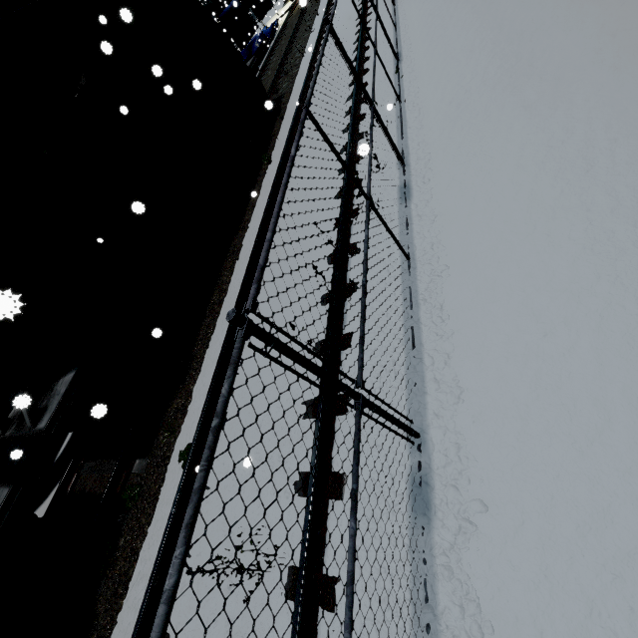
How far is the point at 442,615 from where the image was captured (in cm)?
211

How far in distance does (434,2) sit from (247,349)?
9.95m

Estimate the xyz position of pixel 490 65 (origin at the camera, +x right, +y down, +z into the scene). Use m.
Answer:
(2.87, -4.23, 5.32)

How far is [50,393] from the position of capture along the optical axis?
5.04 m

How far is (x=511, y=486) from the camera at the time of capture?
2.26 meters

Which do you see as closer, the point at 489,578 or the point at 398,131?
the point at 489,578

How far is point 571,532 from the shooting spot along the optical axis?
6.51ft

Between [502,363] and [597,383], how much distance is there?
2.02 feet

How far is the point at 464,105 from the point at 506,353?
4.40 metres

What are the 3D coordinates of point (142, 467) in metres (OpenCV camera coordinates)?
(-2.85, 2.38, 5.14)

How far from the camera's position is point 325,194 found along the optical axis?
6023 mm

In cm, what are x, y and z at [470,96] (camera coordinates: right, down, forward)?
(243, -358, 513)

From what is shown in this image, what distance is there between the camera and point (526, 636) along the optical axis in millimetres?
1879

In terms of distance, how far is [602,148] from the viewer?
10.8ft

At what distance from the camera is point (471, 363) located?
2881 mm

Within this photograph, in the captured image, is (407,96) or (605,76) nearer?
(605,76)

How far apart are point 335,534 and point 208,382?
3289 mm

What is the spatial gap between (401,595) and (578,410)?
5.98 feet

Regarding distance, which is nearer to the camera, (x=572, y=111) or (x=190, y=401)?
(x=572, y=111)

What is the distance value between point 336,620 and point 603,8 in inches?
322

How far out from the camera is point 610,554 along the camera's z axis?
1859mm

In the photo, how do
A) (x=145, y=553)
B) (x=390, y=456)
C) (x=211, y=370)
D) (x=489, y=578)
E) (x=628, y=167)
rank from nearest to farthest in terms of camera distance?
(x=489, y=578) → (x=390, y=456) → (x=628, y=167) → (x=145, y=553) → (x=211, y=370)

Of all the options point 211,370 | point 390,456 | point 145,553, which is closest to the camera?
point 390,456
